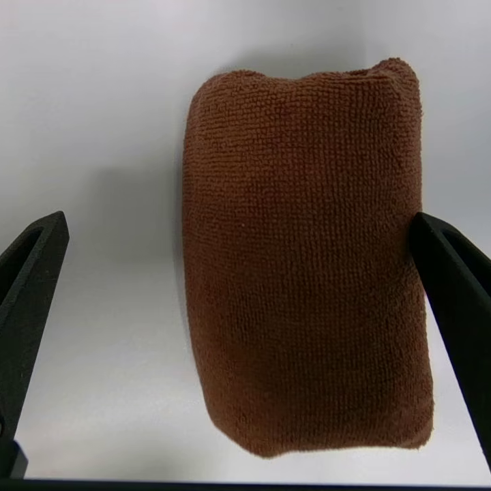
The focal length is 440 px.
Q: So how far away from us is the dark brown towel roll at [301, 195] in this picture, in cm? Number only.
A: 12.3
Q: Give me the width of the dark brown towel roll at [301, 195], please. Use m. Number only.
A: 0.067
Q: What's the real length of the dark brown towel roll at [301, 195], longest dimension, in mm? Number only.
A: 111
